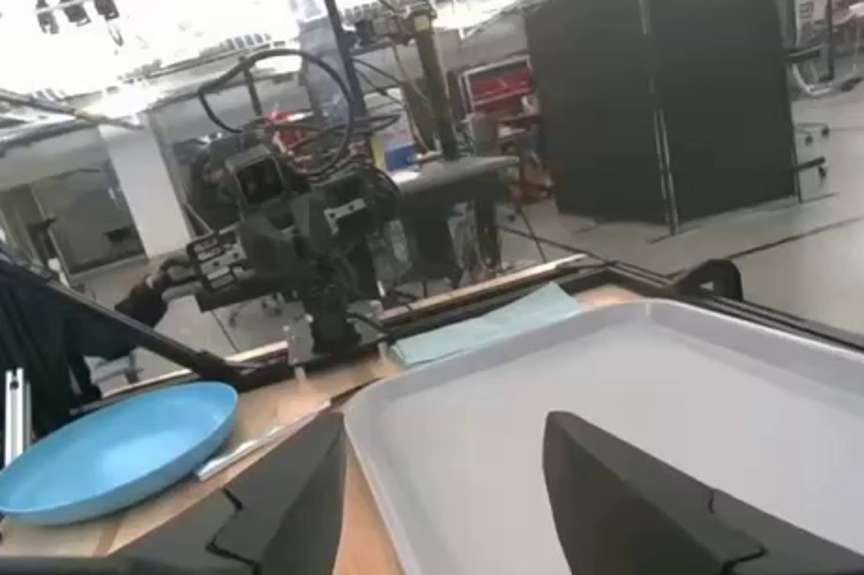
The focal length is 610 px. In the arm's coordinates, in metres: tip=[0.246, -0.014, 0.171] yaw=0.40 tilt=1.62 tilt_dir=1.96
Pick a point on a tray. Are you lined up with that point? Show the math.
Tray: at (668, 394)
Going straight down, the gripper lands: below the picture
Offset right in the picture ≈ 0.182 m
Offset up in the picture ≈ 0.358 m
Picture right, in the arm's axes = (cos(yaw), sin(yaw)) = (cos(0.40), sin(0.40)) = (0.921, 0.389)
Picture up, in the arm's axes = (-sin(yaw), cos(yaw)) = (-0.389, 0.921)
Move = offset right · picture right + offset up · picture up = 0.182 · (0.921, 0.389) + 0.358 · (-0.389, 0.921) = (0.028, 0.401) m
Target = tip + move = (0.246, -0.014) + (0.028, 0.401) = (0.274, 0.387) m
Distance to move = √(0.028² + 0.401²) = 0.402 m
Lined up (within 0.02 m)? 0.402 ≥ 0.02, so no
